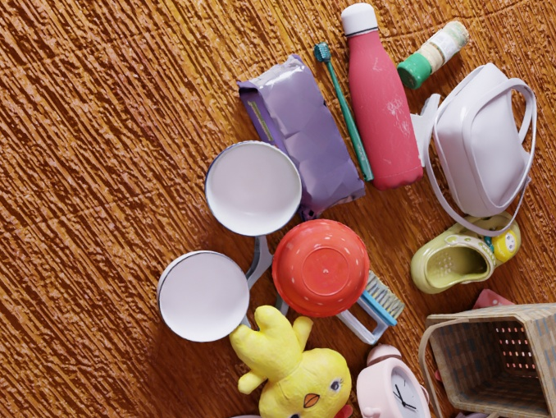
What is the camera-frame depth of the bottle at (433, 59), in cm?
104.0
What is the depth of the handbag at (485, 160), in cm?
108.9
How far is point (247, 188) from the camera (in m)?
0.911
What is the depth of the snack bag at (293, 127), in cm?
97.2
